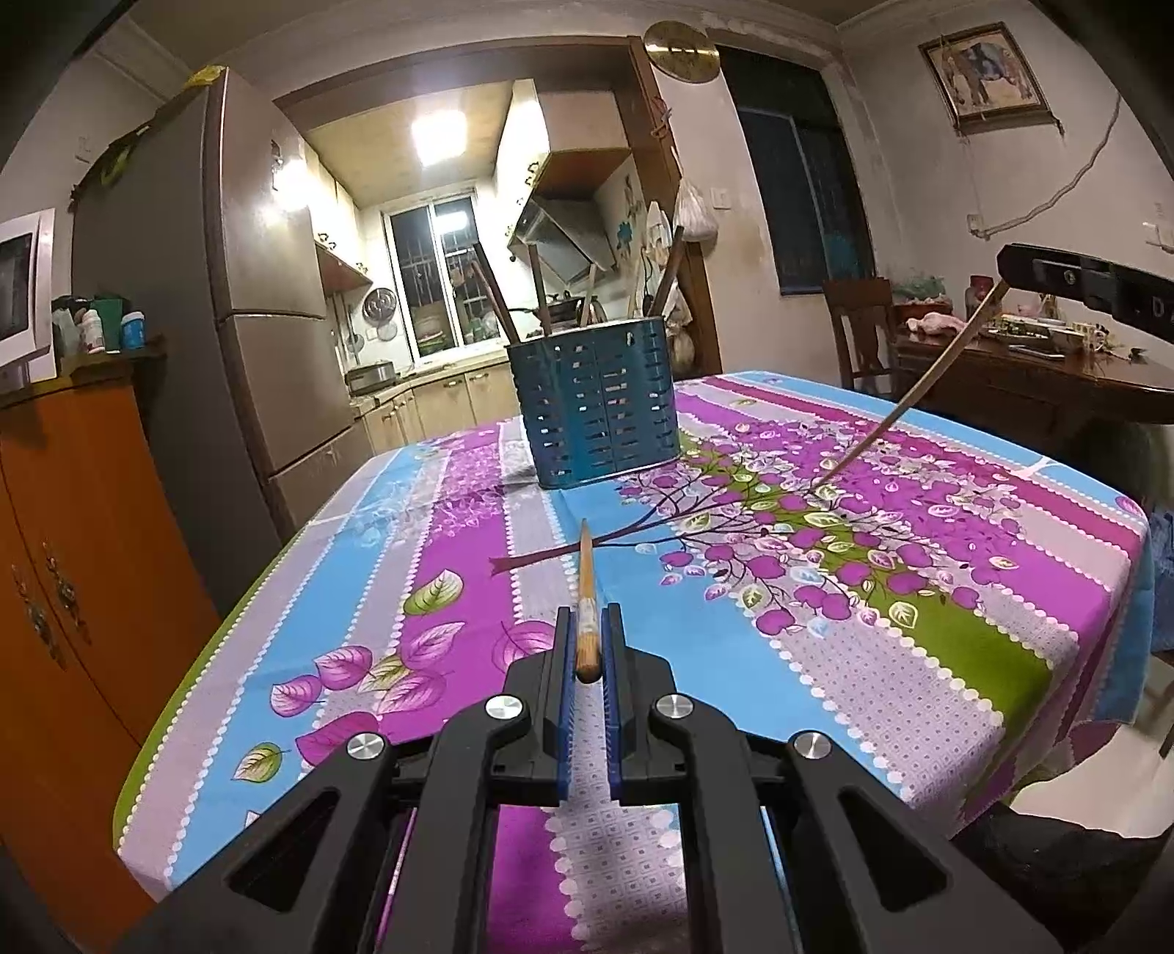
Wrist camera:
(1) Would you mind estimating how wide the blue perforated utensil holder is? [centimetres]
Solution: 14.3 centimetres
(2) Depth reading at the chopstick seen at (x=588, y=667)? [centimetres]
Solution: 10.8 centimetres
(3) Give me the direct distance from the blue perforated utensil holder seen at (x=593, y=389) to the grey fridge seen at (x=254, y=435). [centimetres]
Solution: 75.2 centimetres
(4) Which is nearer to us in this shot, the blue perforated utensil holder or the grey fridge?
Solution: the blue perforated utensil holder
